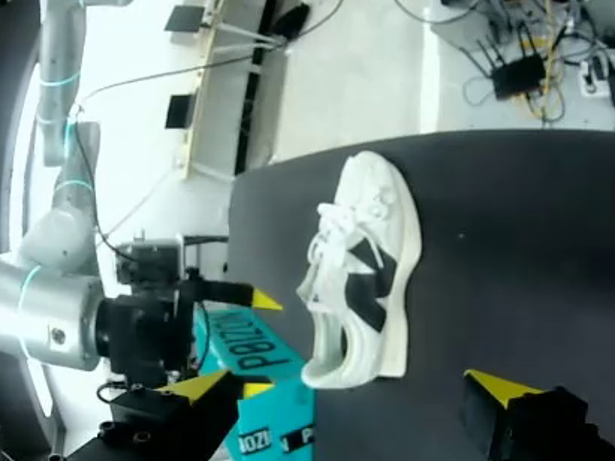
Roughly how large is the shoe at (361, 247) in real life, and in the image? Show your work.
Actual size ≈ 27.9 cm
Edge pixels: (343, 387), (374, 152)
Size in the image = √((374 − 343)² + (387 − 152)²) = 237 px
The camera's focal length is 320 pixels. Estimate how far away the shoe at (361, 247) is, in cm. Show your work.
Depth = focal length × actual size ÷ size in the image = 320 × 27.9 ÷ 237 = 37.7 cm
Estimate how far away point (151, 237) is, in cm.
269.7
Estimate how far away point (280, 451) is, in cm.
54.2
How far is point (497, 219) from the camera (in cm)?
28.2
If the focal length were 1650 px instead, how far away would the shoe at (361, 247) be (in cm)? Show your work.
Depth = focal length × actual size ÷ size in the image = 1650 × 27.9 ÷ 237 = 194.2 cm
